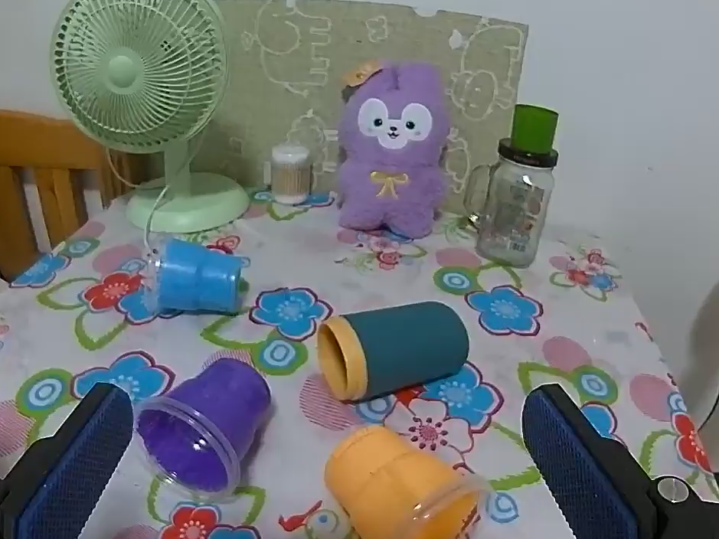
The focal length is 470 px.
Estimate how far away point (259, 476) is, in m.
0.285
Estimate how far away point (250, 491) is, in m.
0.274
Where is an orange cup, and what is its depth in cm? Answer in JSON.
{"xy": [408, 501], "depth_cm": 20.6}
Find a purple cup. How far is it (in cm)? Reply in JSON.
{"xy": [200, 429], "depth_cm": 24.9}
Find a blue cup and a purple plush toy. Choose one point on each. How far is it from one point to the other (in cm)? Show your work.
Blue cup: at (196, 277), depth ≈ 40.5 cm
Purple plush toy: at (396, 122), depth ≈ 55.5 cm
Offset in the image plane ≈ 26.9 cm
Depth offset = 55.5 - 40.5 = 15.0 cm
Straight-line distance = sqrt(offset in the image plane^2 + depth offset^2) = sqrt(26.9^2 + 15.0^2) = 30.8 cm
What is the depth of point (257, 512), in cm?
26.0
